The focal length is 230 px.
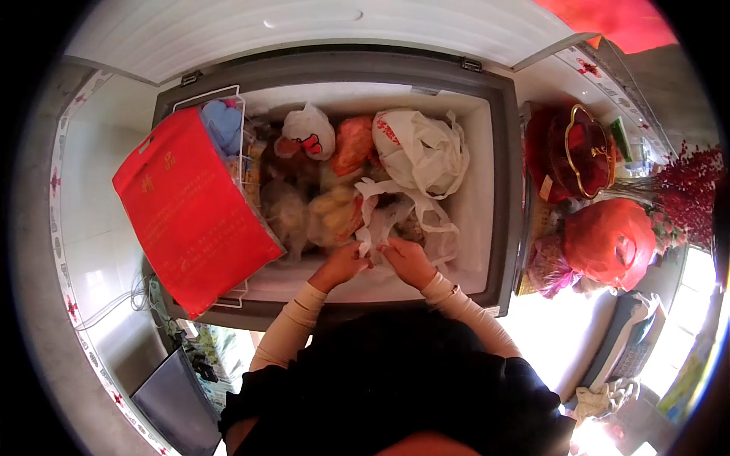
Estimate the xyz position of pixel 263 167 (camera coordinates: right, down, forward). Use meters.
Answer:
(-0.333, -0.194, 0.616)

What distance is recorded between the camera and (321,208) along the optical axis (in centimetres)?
64.6

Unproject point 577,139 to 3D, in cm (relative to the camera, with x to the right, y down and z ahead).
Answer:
(55.3, -25.5, 42.1)

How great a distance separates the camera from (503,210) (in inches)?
16.61

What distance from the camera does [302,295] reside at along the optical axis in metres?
0.352

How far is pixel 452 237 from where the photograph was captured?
0.581 meters

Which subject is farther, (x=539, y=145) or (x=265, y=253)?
(x=539, y=145)

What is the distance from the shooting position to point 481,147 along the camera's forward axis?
46.3cm

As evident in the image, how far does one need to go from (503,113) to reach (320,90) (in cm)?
38.2

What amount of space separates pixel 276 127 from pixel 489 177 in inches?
22.62

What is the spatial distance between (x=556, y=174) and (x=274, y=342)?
2.612ft

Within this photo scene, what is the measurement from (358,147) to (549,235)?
0.623 meters

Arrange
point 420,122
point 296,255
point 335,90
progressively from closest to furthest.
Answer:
point 335,90
point 420,122
point 296,255

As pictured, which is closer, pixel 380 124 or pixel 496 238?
pixel 496 238

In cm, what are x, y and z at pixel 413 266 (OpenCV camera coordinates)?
(5.9, 5.3, 36.2)

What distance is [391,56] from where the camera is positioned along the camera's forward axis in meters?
0.335

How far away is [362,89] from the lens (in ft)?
1.354

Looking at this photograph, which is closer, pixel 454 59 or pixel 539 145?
pixel 454 59

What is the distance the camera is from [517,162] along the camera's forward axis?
0.398 m

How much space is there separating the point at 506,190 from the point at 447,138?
17.0 centimetres

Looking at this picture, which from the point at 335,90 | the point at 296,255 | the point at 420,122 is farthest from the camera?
the point at 296,255

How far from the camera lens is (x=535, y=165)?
0.640 m

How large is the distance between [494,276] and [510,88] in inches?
16.16
